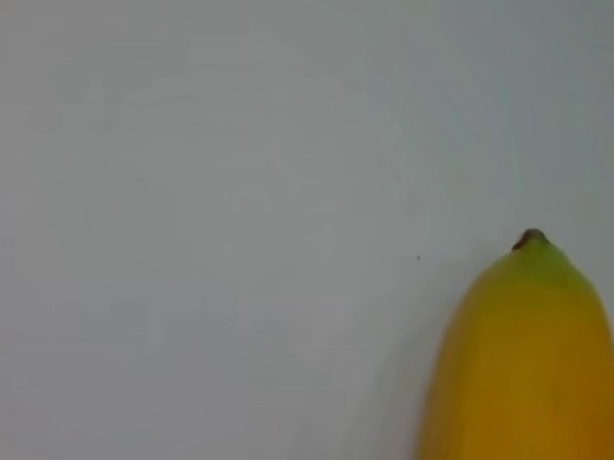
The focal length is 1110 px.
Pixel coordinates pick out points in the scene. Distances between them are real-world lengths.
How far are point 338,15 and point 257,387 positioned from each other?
131 millimetres

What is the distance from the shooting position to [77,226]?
0.272m

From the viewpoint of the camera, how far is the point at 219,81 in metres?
0.309

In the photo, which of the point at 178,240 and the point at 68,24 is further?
the point at 68,24

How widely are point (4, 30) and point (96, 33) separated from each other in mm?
26

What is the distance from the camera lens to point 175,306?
0.849 ft

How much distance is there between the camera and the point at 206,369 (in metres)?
0.249

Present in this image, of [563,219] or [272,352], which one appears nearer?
[272,352]

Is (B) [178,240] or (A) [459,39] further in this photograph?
(A) [459,39]

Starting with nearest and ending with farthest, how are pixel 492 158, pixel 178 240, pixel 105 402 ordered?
pixel 105 402 < pixel 178 240 < pixel 492 158

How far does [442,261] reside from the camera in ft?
0.899

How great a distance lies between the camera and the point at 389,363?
0.255 metres

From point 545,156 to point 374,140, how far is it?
45mm

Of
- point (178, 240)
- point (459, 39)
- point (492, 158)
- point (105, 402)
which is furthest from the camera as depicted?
point (459, 39)

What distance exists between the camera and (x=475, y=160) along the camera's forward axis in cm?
29.7

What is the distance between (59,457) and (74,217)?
0.213ft

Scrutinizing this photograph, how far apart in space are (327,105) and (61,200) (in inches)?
3.08

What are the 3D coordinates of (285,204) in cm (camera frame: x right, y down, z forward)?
(-0.6, -0.6, 28.2)

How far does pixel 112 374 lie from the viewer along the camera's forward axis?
246 mm

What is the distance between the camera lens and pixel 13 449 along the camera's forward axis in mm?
233

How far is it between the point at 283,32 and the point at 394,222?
0.077 meters

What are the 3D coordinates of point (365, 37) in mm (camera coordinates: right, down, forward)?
(17, -56, 326)

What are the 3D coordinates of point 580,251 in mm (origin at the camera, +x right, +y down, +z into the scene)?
(67, 5, 281)
